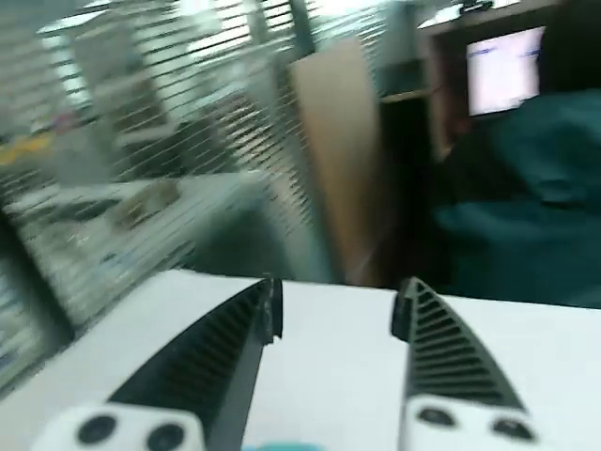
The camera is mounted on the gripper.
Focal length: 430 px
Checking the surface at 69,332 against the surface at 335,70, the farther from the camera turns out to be the surface at 335,70.
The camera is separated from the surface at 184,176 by 0.833 m.
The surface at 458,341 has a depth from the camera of 0.097 m.
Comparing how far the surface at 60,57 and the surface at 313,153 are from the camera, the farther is the surface at 313,153.
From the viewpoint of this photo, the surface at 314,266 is 1.150 m away.
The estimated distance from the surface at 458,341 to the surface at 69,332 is 0.663 m.
